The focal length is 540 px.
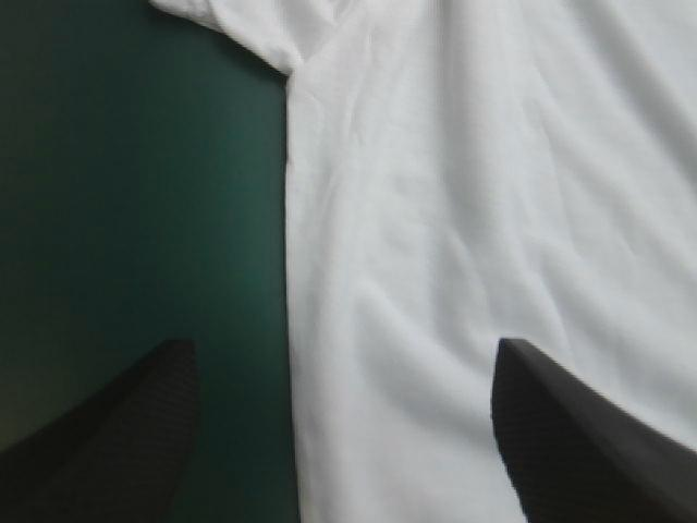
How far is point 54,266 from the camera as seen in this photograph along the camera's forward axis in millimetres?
187

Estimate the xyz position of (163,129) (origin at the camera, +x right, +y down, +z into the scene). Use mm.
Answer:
(-69, -40, 206)

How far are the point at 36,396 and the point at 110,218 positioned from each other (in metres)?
0.063

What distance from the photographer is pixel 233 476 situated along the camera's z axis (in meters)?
0.185

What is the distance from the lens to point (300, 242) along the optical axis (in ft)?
0.681

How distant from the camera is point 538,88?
0.245m

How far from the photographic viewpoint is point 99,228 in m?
0.193

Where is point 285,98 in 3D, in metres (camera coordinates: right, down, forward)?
(-0.024, -0.056, 0.220)

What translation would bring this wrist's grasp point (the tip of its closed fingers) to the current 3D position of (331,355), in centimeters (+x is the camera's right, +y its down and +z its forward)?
(-0.6, 1.4, 8.0)

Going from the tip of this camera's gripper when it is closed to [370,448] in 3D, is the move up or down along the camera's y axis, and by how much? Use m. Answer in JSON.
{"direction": "down", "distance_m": 0.046}

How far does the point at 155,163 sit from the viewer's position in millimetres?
202

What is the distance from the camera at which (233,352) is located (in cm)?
19.4

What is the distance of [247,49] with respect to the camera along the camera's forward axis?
22.1 centimetres

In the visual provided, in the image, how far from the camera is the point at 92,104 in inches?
8.00

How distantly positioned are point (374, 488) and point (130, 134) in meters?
0.157

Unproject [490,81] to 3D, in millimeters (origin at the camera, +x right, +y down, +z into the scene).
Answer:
(65, -68, 240)

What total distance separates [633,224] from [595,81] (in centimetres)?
6.9

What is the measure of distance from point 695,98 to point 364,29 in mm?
162

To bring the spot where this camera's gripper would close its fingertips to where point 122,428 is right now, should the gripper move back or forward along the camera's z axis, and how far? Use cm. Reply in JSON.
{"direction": "back", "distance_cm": 3.6}

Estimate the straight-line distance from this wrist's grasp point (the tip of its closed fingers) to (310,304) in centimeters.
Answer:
8.4

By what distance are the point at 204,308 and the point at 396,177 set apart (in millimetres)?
92

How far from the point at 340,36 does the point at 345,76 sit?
19 mm
